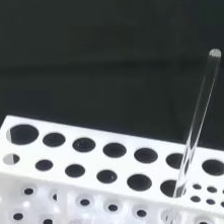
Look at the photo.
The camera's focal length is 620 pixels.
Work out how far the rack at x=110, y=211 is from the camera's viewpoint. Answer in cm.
Around 55.5 centimeters.
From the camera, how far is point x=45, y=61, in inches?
Around 31.3 inches.
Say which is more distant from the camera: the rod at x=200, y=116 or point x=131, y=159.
Point x=131, y=159.
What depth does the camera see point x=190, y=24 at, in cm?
Around 86.4 centimeters.
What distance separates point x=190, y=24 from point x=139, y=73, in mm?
Around 132 millimeters.
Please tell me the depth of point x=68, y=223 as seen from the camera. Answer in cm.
Around 58.0 centimeters.
